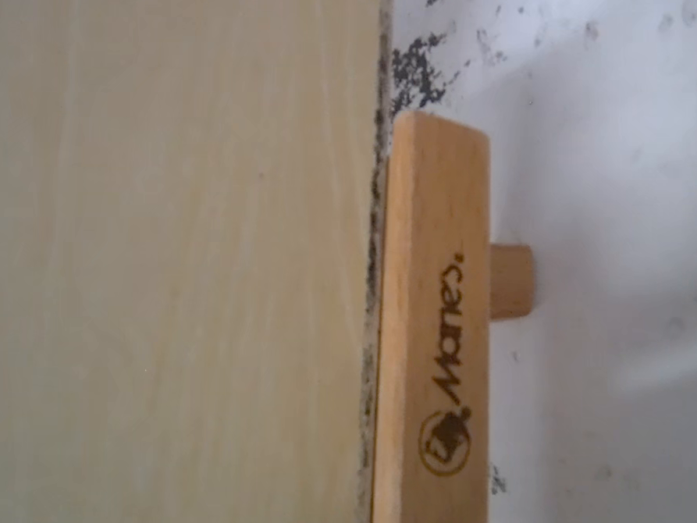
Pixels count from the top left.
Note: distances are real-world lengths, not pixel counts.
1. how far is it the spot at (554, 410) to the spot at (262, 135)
9.2 cm
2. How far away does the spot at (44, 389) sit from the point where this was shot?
7.9 cm
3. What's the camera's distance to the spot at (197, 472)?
8.5 cm
